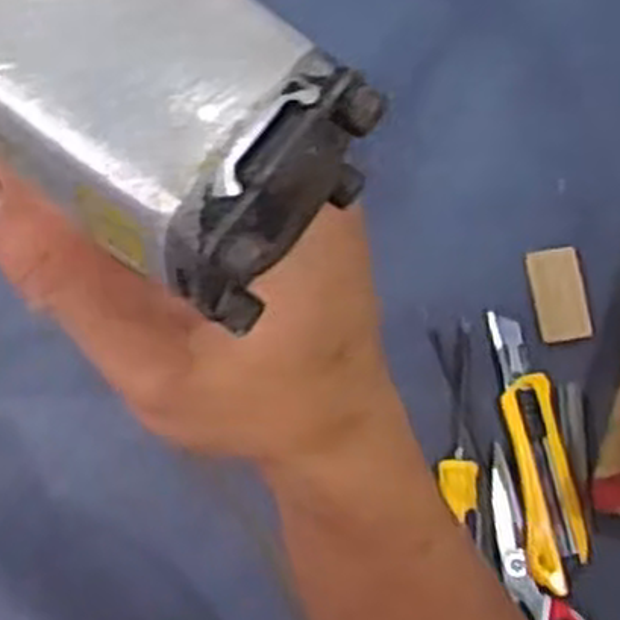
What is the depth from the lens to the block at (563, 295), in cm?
75.7
